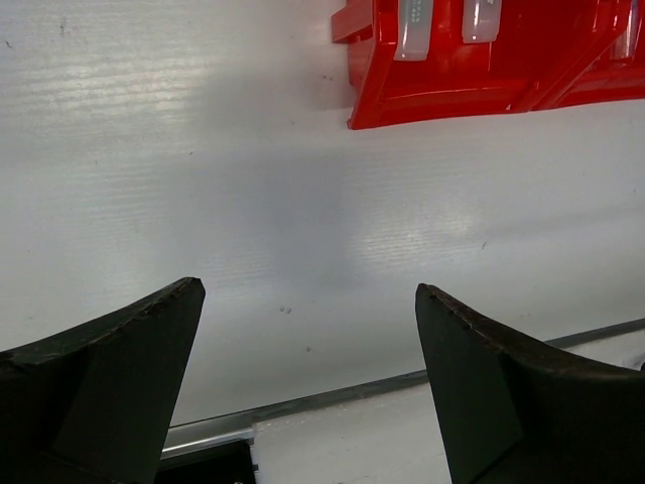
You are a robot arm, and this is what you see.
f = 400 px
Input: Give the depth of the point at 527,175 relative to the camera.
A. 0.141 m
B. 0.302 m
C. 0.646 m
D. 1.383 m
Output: B. 0.302 m
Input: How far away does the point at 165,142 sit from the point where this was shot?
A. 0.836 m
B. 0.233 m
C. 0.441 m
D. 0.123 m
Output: B. 0.233 m
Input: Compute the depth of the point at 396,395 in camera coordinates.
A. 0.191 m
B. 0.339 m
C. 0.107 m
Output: B. 0.339 m
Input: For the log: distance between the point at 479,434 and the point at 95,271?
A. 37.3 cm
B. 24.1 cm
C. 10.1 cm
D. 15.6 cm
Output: B. 24.1 cm
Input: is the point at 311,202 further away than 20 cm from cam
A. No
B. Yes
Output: B. Yes
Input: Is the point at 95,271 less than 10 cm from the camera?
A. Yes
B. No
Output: B. No
